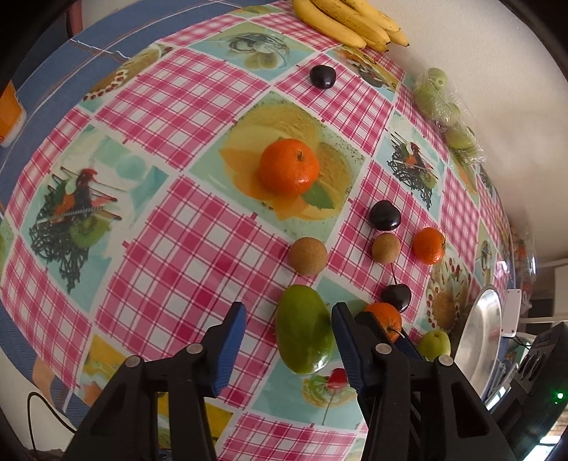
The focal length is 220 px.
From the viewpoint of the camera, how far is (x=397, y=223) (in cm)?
16.7

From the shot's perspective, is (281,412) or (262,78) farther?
(262,78)

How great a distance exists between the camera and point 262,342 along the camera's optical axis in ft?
0.45

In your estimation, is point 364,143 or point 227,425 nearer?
point 227,425

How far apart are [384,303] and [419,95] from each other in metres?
0.33

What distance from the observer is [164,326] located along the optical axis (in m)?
0.12

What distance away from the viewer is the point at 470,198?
27.1 cm

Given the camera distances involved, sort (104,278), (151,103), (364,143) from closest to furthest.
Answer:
(104,278) < (151,103) < (364,143)

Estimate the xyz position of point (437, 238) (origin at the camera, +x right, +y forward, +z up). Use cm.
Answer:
(14.3, 17.2, 1.1)

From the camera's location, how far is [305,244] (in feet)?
0.45

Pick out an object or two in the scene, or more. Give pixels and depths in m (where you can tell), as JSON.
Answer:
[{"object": "long green fruit", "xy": [305, 327], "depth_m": 0.117}, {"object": "white box", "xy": [511, 312]}]

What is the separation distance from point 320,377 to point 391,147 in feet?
0.80

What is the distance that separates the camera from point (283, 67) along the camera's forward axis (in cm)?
17.7

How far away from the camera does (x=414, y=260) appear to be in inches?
7.81

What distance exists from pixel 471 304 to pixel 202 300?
12.45 inches

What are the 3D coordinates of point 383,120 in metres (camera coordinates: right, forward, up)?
(0.116, 0.213, 0.157)

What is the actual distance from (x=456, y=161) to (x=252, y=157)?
0.35 metres

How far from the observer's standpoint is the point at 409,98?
0.25 meters
